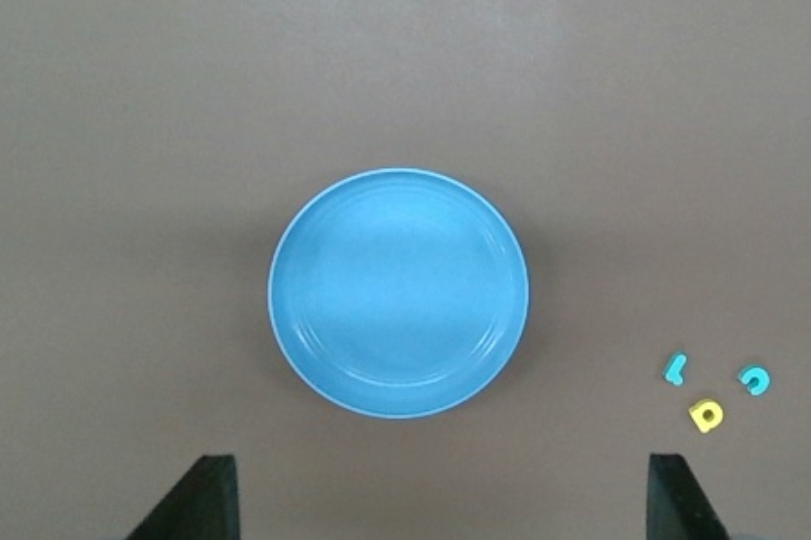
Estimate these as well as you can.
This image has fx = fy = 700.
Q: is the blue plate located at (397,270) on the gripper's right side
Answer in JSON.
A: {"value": false}
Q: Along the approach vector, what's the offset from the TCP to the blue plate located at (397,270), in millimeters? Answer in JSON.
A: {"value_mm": 392}
